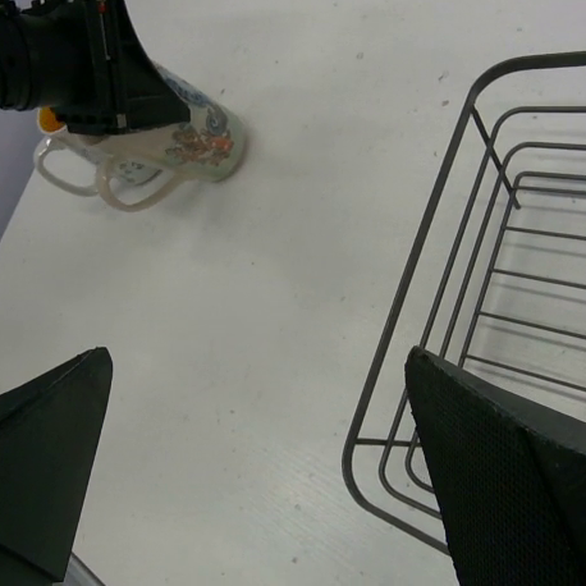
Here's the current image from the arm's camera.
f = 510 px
(1) Compared with the right side of the image, does the left side show more or less of the mug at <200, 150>?
Solution: more
(2) For the mug to come early in a sideways sweep across the picture, which side should the sweep start on, left or right?
Solution: left
(3) Should a rope on the dish rack at <529, 284> be pulled rightwards to centre it in the frame?
Solution: no
